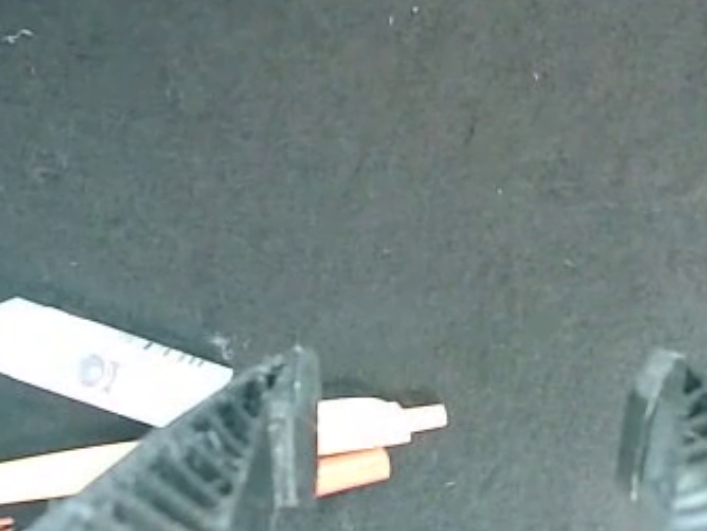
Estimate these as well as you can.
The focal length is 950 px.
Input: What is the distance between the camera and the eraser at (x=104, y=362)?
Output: The depth is 10.1in.
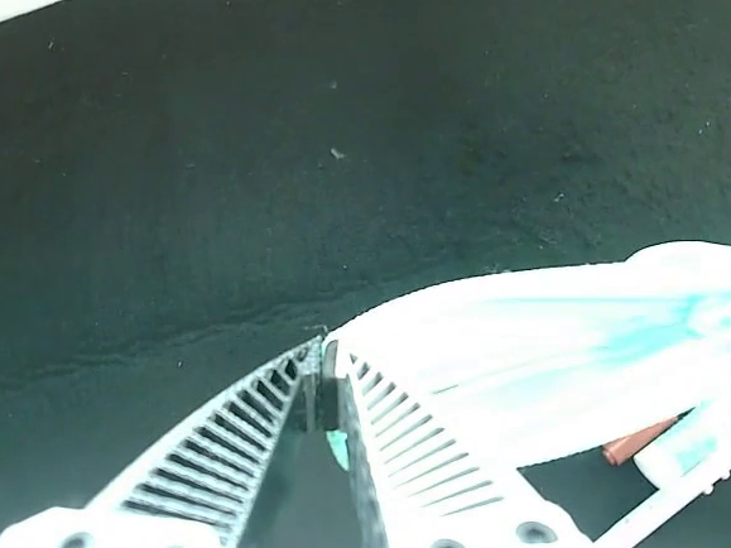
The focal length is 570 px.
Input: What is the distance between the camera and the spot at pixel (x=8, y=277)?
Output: The depth is 13.7in.
